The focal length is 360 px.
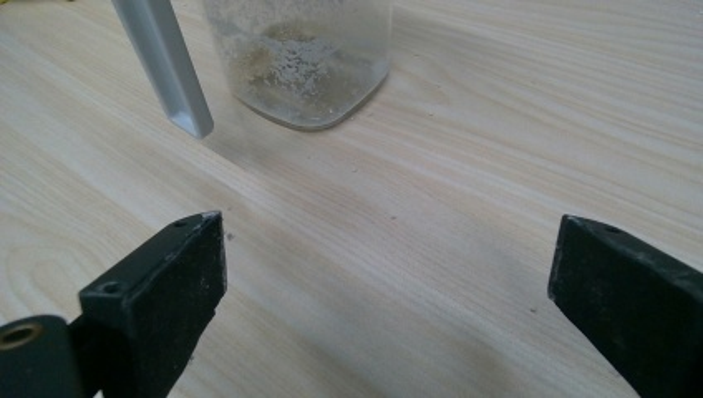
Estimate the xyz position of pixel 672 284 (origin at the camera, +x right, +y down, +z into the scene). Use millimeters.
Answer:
(54, 14, 60)

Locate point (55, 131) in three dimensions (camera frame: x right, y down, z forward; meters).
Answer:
(-0.146, -0.033, 0.177)

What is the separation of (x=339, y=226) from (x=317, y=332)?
1.64 inches

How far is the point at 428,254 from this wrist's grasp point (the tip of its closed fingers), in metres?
0.035

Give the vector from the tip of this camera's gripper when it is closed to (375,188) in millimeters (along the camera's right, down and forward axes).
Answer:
(2, -11, 42)

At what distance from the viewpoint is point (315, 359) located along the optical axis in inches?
4.60

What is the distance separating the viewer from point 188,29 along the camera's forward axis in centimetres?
22.7

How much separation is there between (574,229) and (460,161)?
3.30 inches

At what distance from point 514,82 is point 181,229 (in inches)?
7.19

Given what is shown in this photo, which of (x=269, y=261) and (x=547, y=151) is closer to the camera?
(x=269, y=261)

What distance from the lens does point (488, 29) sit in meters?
0.221

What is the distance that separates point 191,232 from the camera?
7.7 cm

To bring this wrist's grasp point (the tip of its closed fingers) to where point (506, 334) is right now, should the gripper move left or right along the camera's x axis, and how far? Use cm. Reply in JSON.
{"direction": "right", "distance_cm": 4.3}

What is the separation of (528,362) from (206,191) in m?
0.138

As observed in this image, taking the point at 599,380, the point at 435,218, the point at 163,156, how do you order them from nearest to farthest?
the point at 599,380, the point at 435,218, the point at 163,156

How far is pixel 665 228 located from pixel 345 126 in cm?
13.9

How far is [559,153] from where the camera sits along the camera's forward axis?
164 millimetres

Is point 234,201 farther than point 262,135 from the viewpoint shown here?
No

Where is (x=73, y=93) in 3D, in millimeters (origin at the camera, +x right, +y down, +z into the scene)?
(-150, -57, 193)

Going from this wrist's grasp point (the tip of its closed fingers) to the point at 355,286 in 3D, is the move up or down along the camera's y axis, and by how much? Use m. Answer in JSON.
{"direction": "down", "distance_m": 0.025}

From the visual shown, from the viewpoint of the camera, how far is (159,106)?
0.188m

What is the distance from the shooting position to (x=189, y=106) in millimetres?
124

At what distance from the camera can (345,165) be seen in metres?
0.162

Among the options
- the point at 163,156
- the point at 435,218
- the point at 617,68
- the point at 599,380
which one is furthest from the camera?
the point at 617,68

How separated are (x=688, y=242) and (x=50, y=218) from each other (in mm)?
254

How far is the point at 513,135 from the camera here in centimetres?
17.0

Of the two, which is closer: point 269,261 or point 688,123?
point 269,261
